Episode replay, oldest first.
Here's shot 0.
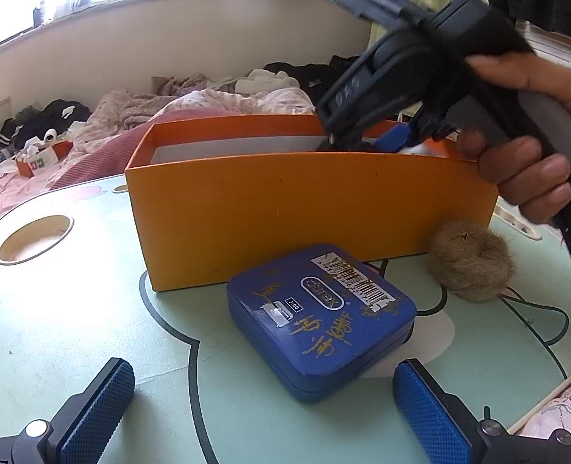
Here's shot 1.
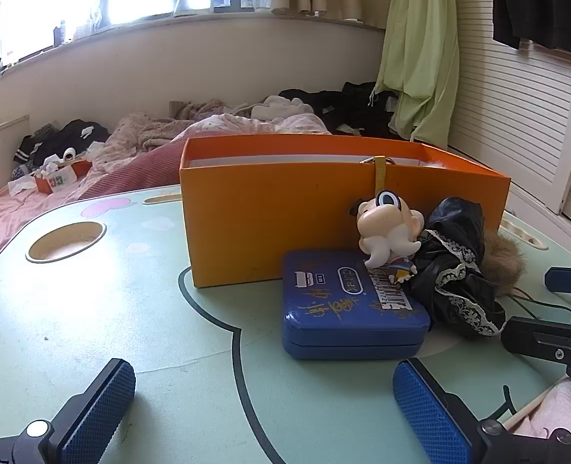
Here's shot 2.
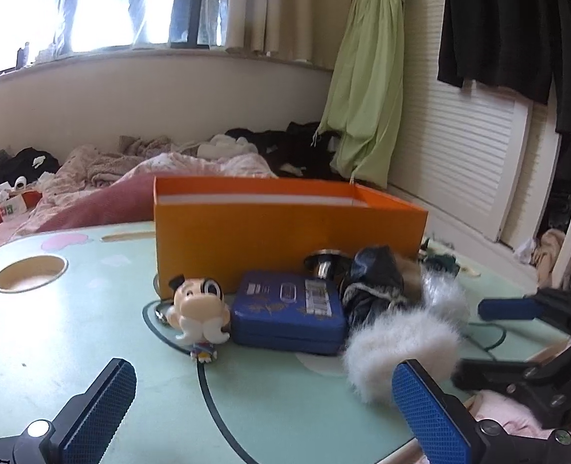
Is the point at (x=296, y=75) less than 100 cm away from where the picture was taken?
No
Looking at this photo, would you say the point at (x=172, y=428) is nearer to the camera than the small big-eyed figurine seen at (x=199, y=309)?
Yes
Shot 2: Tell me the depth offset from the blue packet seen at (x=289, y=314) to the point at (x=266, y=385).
About -2.6 cm
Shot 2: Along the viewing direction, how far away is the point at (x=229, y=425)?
About 10.8 cm
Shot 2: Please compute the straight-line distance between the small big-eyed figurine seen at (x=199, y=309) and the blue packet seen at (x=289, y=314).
About 4.9 cm
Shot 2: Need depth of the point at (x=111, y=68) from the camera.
About 108.9 cm
